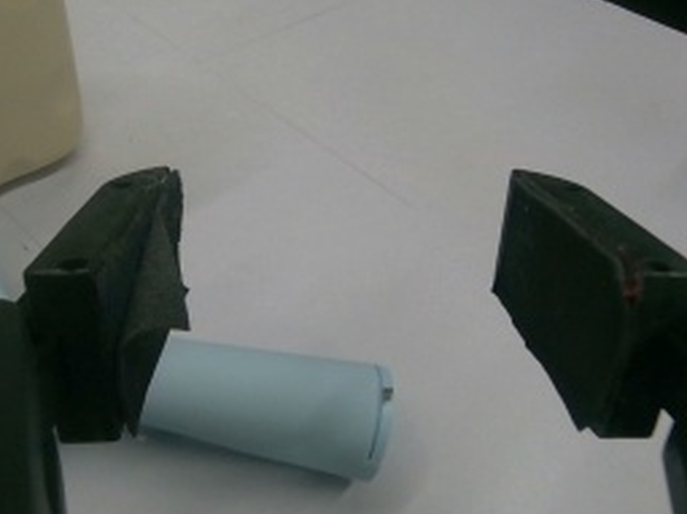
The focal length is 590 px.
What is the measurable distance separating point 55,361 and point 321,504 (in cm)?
10.4

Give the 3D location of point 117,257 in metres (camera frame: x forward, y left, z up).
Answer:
(0.080, 0.032, 0.000)

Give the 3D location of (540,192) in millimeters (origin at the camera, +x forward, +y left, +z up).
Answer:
(100, -33, 11)

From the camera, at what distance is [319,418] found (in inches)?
5.73

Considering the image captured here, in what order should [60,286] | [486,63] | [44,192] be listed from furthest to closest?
[486,63]
[44,192]
[60,286]

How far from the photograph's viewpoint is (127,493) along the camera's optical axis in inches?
5.92

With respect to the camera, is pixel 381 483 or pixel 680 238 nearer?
pixel 381 483

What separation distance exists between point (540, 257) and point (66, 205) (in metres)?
0.177

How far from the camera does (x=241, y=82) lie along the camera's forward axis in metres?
0.281

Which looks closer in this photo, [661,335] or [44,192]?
[661,335]

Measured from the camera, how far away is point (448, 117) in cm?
29.1

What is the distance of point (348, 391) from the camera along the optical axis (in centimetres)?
14.8

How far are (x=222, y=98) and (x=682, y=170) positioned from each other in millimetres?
226

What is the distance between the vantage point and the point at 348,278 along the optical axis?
0.212 metres

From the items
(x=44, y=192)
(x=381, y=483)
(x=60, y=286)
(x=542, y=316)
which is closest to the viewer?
(x=60, y=286)

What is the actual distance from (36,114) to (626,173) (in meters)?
0.256

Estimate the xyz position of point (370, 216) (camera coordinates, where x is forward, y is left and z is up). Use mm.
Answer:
(235, -10, 16)

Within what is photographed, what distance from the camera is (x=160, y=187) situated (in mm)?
102

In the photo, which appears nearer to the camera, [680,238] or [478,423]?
[478,423]

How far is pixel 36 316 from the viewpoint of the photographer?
0.239ft

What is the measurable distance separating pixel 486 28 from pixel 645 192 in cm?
14.9

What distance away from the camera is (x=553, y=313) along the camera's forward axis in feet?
0.313

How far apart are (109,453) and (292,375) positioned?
5.6 centimetres
